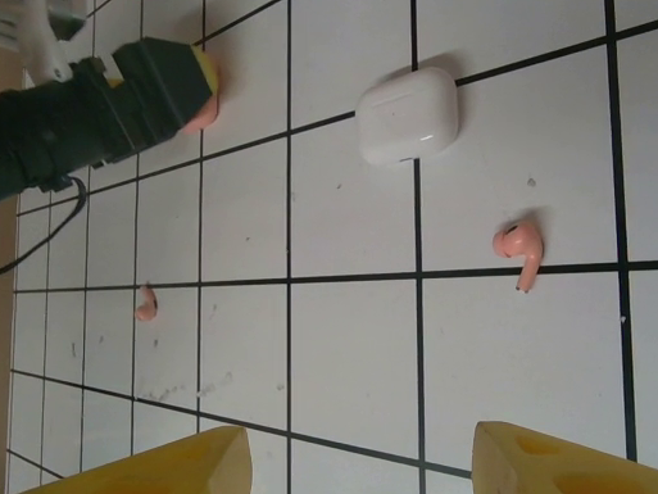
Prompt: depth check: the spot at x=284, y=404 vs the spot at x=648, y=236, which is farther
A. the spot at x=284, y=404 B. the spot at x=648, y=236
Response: A.

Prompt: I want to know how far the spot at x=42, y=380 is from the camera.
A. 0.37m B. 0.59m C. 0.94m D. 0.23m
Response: B.

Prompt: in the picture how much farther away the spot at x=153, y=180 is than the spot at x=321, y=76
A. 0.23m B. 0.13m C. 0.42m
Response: B.

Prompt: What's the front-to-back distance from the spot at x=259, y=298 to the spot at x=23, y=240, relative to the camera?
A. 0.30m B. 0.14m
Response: A.

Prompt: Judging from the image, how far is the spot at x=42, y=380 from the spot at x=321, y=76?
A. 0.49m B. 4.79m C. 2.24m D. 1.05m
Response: A.

